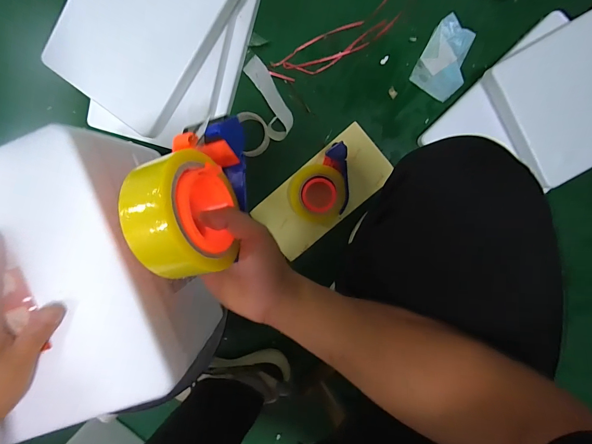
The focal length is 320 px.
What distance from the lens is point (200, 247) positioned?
251 mm

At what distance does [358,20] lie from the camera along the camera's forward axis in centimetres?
67.2

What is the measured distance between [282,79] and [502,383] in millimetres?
654

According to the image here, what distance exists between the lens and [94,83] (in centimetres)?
65.7

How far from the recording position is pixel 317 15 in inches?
26.60

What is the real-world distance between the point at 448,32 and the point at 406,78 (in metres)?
0.119

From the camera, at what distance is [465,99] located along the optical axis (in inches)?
26.07

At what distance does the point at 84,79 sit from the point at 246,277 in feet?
2.036

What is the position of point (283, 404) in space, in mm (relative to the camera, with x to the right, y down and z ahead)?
(-30, 454, 790)

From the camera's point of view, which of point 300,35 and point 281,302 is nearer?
point 281,302

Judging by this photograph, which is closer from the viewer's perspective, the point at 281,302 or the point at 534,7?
the point at 281,302

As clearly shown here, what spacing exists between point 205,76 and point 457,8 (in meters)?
0.531

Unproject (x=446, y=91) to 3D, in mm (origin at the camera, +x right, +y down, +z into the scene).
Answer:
(317, -277, 682)

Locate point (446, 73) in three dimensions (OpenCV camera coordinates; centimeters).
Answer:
(31.7, -31.5, 68.1)

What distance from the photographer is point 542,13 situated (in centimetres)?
65.8

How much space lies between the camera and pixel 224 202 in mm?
301

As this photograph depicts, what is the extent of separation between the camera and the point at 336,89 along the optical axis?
2.276ft

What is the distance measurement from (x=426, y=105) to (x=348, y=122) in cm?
17.0

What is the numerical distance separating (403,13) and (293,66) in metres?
0.251

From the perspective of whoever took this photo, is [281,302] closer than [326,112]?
Yes

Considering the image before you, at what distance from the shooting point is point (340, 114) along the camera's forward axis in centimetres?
69.7
